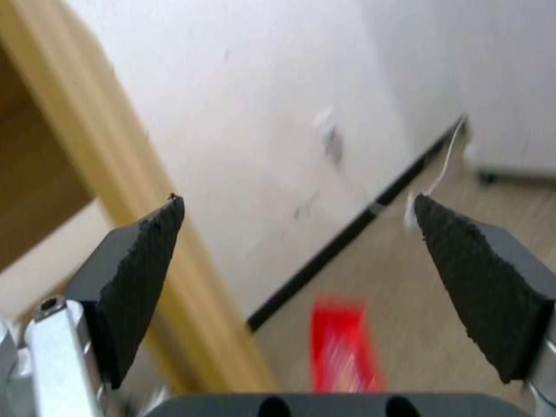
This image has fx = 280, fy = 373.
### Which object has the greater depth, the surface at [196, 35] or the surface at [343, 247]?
the surface at [343, 247]

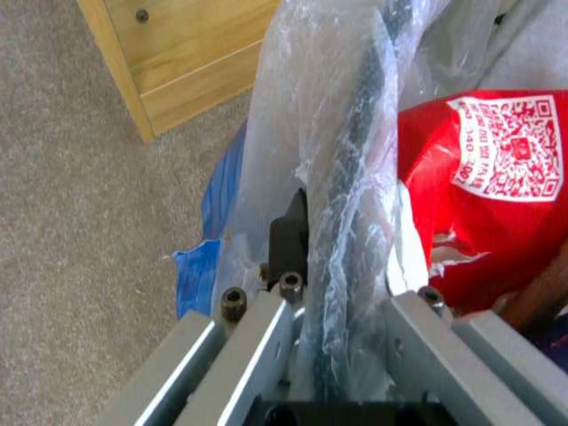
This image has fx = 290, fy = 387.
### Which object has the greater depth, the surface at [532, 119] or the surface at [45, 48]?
the surface at [45, 48]

